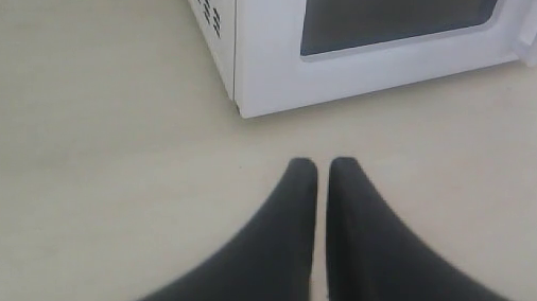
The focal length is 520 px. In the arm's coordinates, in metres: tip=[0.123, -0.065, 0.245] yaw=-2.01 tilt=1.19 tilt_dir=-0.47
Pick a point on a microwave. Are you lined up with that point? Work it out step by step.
Microwave: pixel (279, 3)
Spot straight below the gripper: below the picture
Error right in the picture ≈ -0.031 m
Error up in the picture ≈ 0.286 m
Picture right, in the arm's axes = (cos(yaw), sin(yaw)) = (cos(-2.01), sin(-2.01)) = (-0.425, -0.905)
Picture up, in the arm's axes = (-sin(yaw), cos(yaw)) = (0.905, -0.425)
Move = error right × picture right + error up × picture up = -0.031 × (-0.425, -0.905) + 0.286 × (0.905, -0.425) = (0.272, -0.093) m
New position = tip + move = (0.123, -0.065) + (0.272, -0.093) = (0.395, -0.158) m
Length of the move = √(0.272² + (-0.093)²) = 0.287 m
Lined up (within 0.02 m)? 0.287 ≥ 0.02, so no
